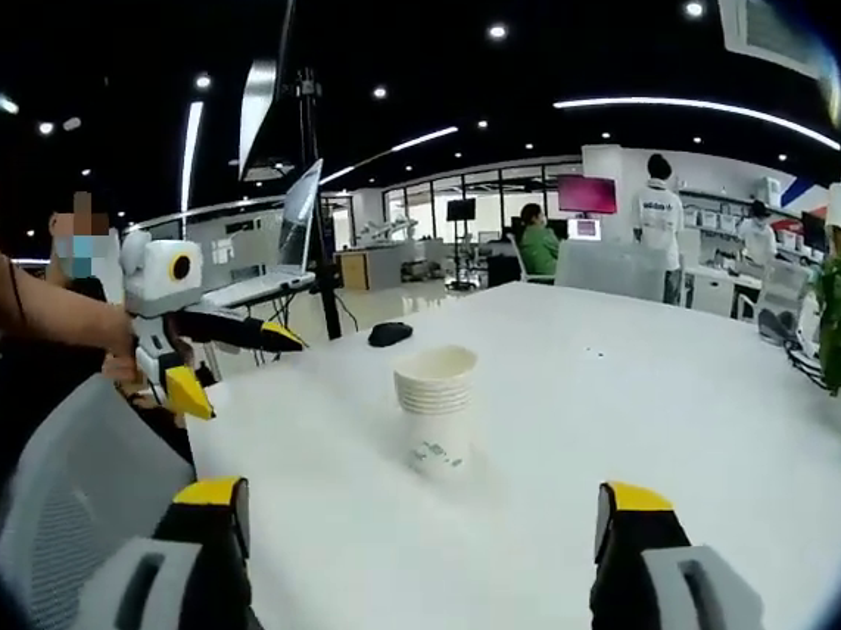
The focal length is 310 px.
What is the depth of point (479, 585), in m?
0.164
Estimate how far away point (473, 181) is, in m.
5.341
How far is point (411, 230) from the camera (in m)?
5.292
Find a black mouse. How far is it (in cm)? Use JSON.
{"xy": [388, 333], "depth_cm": 64.6}
